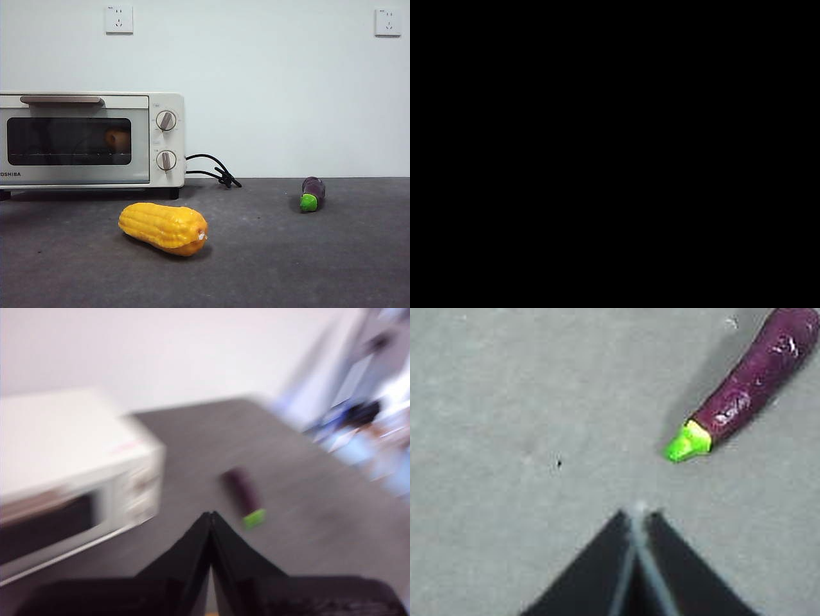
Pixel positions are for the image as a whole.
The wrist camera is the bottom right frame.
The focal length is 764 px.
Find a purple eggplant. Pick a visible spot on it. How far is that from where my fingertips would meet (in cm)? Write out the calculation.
Where the fingertips would meet: at (643, 527), depth ≈ 13.4 cm
Purple eggplant: at (754, 378), depth ≈ 54.8 cm
Forward = object depth − fingertip depth = 54.8 − 13.4 = 41.4 cm
Right of the fingertips ≈ 7.9 cm
Down from the fingertips ≈ -2.7 cm
Straight-line distance = √(forward² + right² + down²) = √(41.4² + 7.9² + (-2.7)²) = 42.2 cm
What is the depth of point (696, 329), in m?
0.613
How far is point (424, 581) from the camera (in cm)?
48.8
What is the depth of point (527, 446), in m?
0.546
